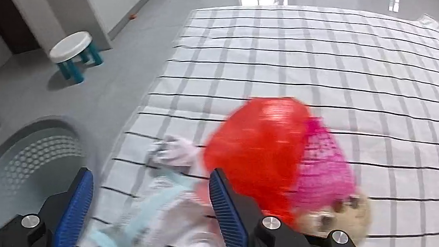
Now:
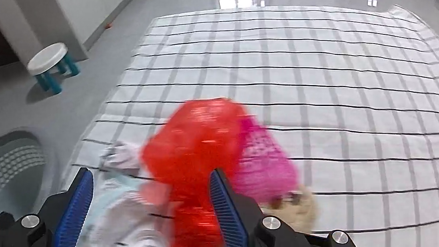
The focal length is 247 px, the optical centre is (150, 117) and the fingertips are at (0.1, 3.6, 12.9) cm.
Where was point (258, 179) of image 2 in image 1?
[322, 182]
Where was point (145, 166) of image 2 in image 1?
[202, 164]
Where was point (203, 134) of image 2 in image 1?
[277, 134]
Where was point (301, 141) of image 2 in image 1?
[351, 145]
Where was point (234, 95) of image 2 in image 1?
[285, 94]
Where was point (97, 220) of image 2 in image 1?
[152, 223]
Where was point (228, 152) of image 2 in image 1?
[296, 154]
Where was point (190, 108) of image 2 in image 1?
[260, 106]
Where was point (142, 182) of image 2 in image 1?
[195, 181]
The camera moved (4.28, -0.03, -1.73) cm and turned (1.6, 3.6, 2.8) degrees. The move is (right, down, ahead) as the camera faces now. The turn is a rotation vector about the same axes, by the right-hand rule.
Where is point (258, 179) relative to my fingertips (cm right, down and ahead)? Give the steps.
In image 1: (322, 182)
Lens distortion: too large to triangulate
Estimated depth ≈ 17.8 cm
Right of the camera ≈ 8.6 cm
Down from the camera ≈ 4.9 cm
Offset = (right, down, depth) − fingertips = (8.6, 4.9, 17.8) − (0.1, 3.6, 12.9) = (8.5, 1.3, 4.9) cm
Would the fingertips close on that exact spot? no
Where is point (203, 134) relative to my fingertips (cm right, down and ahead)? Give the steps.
In image 1: (277, 134)
Lens distortion: too large to triangulate
Estimated depth ≈ 18.6 cm
Right of the camera = (x − centre x) × depth / focal length = (203 − 150) × 18.6 / 247 = 4.0 cm
Down from the camera = (y − centre y) × depth / focal length = (134 − 117) × 18.6 / 247 = 1.3 cm
Offset = (right, down, depth) − fingertips = (4.0, 1.3, 18.6) − (0.1, 3.6, 12.9) = (3.9, -2.3, 5.7) cm
Would the fingertips close on that exact spot? no
